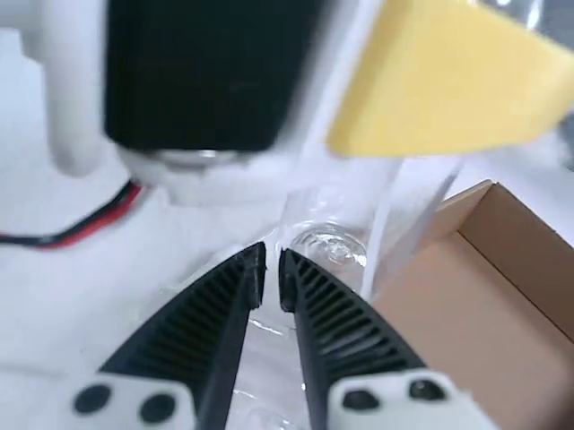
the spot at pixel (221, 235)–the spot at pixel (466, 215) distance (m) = 0.20
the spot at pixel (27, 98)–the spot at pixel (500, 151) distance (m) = 0.48
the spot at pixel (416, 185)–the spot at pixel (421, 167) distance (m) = 0.03
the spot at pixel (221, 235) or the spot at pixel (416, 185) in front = spot at pixel (221, 235)
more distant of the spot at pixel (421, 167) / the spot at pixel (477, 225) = spot at pixel (421, 167)
